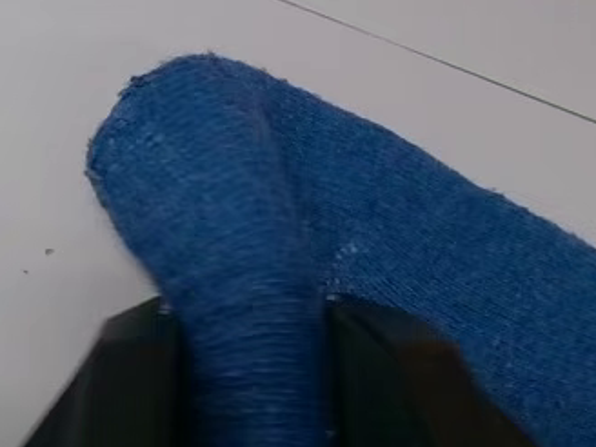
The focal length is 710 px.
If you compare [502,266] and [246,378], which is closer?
[246,378]

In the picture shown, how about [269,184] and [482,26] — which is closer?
[269,184]

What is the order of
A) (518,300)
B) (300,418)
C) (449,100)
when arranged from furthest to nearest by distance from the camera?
1. (449,100)
2. (518,300)
3. (300,418)

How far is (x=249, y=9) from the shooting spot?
15.6 cm

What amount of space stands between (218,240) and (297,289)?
0.46 inches

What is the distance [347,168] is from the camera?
11.1 cm

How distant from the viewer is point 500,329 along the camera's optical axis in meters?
0.103

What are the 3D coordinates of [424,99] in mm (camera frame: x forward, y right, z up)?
(151, 25, 25)

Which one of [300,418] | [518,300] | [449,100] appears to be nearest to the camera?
[300,418]

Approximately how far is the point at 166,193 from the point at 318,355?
3.0cm

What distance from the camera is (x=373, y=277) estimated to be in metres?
0.103

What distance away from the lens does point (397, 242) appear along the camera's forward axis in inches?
4.21

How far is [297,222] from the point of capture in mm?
99

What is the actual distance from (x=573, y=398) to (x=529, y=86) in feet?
0.274

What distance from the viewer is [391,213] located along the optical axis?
0.109 meters

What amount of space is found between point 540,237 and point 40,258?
76mm

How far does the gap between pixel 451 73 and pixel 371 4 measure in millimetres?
25

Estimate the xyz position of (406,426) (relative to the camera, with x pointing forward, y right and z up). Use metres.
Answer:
(0.068, 0.010, -0.019)

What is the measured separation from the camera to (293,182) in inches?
4.16

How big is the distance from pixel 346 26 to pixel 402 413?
0.361 feet

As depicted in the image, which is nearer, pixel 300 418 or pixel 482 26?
pixel 300 418

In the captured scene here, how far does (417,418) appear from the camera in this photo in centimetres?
6.8

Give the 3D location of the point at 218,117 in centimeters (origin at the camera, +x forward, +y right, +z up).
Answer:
(10.3, -1.2, 1.5)
